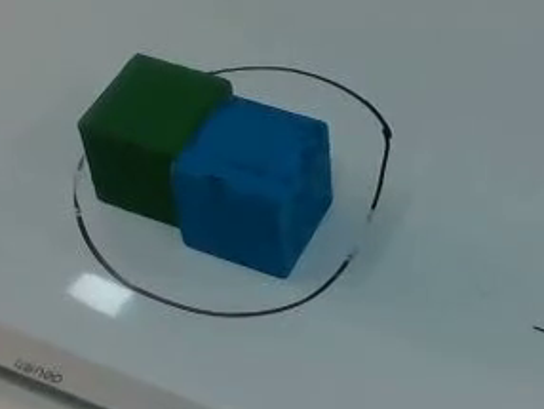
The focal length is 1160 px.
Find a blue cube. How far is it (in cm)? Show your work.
Pixel: (252, 175)
Edge pixels: (227, 260), (277, 108)
Span in pixels = sqrt((277 - 227)**2 + (260 - 108)**2) = 160 px
Real span ~ 6.8 cm
Depth = focal length * real span / span in pixels = 1160 * 6.8 / 160 = 49.3 cm
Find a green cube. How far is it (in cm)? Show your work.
Pixel: (149, 113)
Edge pixels: (114, 205), (173, 65)
Span in pixels = sqrt((173 - 114)**2 + (205 - 65)**2) = 152 px
Real span ~ 6.7 cm
Depth = focal length * real span / span in pixels = 1160 * 6.7 / 152 = 51.1 cm
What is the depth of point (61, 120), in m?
0.565
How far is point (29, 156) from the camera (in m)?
0.549
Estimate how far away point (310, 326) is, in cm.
47.5
